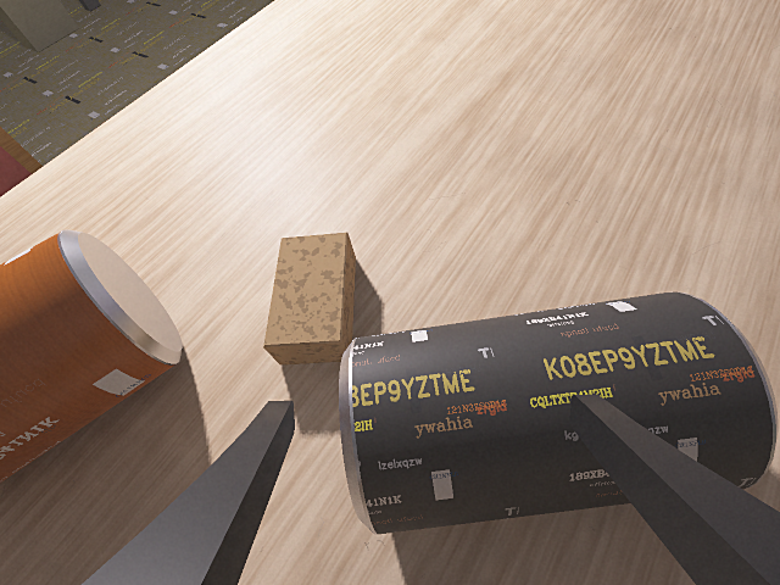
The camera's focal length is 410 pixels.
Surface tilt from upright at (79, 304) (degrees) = 52
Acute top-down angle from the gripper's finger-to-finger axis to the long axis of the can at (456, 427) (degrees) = 5
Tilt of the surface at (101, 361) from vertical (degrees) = 19
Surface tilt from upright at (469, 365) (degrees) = 80
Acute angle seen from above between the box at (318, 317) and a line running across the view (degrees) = 89
